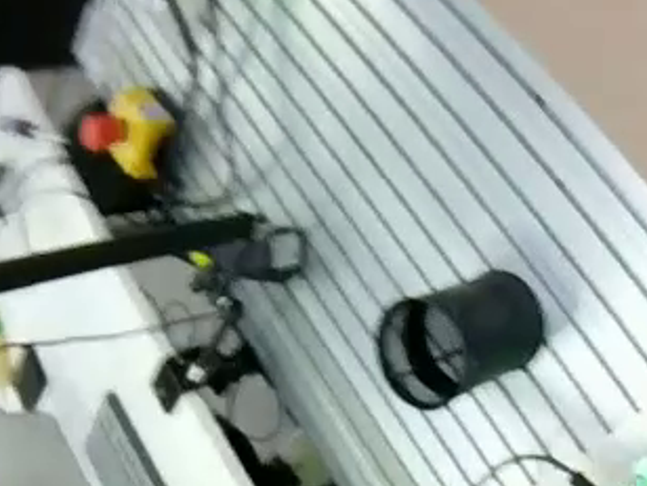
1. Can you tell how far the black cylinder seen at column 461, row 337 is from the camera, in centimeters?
50.3 cm
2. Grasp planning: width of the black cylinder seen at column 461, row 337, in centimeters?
7.1 cm
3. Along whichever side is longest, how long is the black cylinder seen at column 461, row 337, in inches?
5.0 in
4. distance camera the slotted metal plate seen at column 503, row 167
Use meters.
0.550 m
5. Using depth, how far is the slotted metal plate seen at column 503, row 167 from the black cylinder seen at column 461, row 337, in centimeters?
13.9 cm
